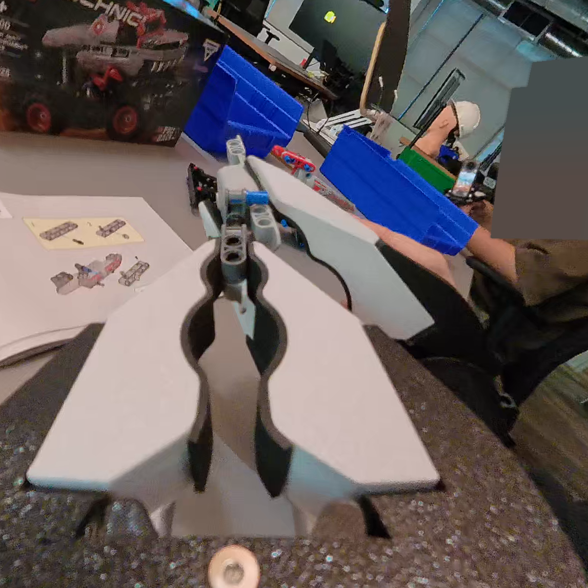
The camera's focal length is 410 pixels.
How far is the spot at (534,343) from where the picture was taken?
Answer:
120.7 cm
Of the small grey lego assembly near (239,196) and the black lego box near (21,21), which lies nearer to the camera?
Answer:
The small grey lego assembly
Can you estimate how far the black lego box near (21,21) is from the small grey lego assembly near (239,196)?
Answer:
25.5 cm
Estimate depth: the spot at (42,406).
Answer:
7.0 cm
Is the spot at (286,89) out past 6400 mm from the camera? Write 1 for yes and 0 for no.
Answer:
0
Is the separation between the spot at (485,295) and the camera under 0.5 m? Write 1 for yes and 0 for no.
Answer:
0
